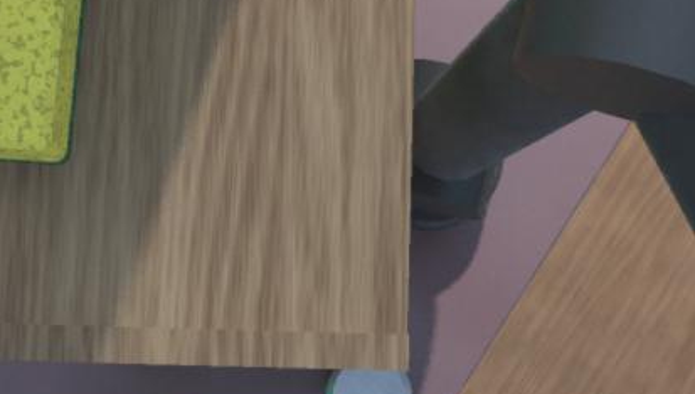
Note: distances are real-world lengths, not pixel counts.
| the point at x=376, y=211 to the point at x=95, y=122 straight line | 78 mm |
| the point at x=175, y=19 vs the point at x=456, y=101 farther | the point at x=456, y=101 |
| farther from camera (the point at x=376, y=211 vs the point at x=546, y=290) | the point at x=546, y=290 |
